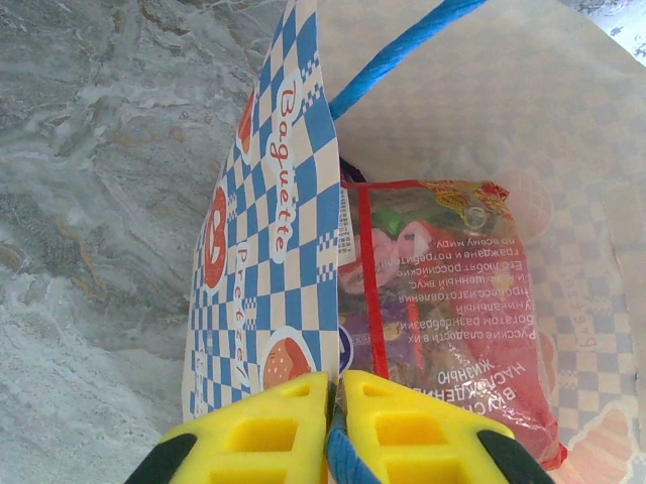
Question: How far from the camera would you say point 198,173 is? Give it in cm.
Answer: ~35.9 cm

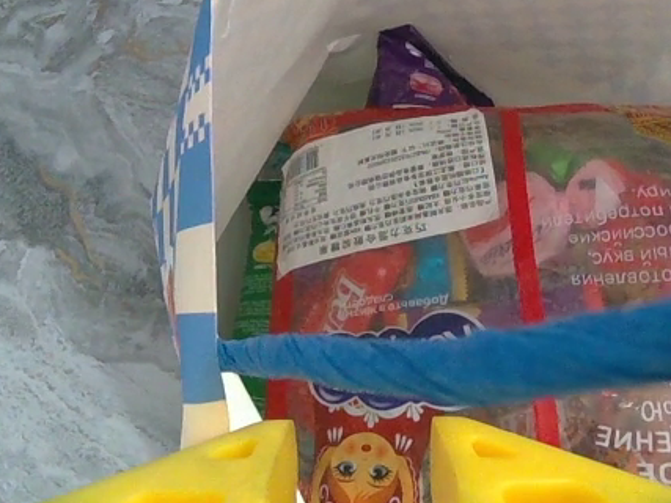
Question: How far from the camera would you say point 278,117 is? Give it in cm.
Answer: ~28.6 cm

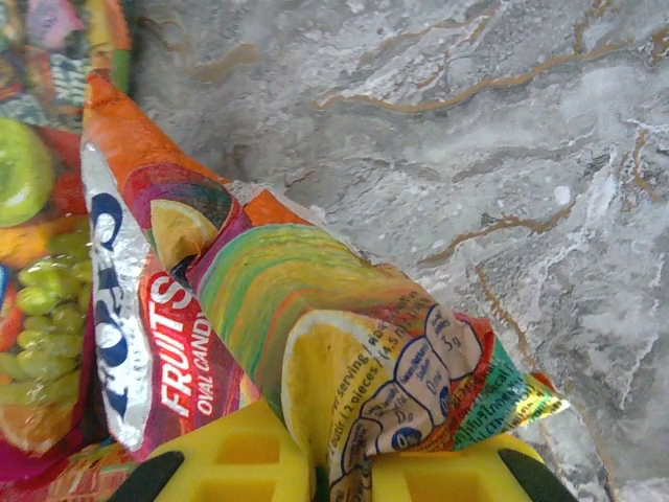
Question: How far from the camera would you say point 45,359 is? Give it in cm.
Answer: ~16.6 cm

